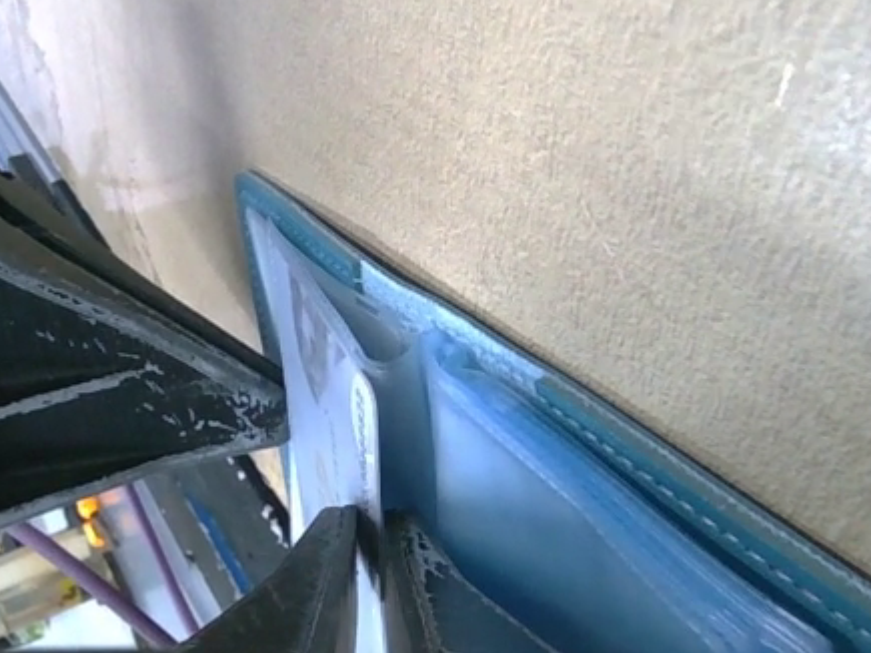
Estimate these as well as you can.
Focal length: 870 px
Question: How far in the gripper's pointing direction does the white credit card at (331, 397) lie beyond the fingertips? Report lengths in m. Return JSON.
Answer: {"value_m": 0.020}

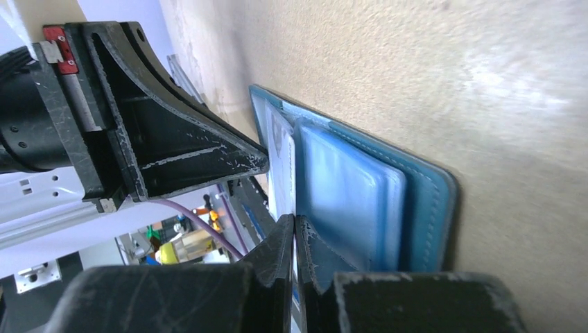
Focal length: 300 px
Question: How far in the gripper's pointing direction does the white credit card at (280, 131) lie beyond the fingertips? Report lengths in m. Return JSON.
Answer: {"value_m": 0.039}

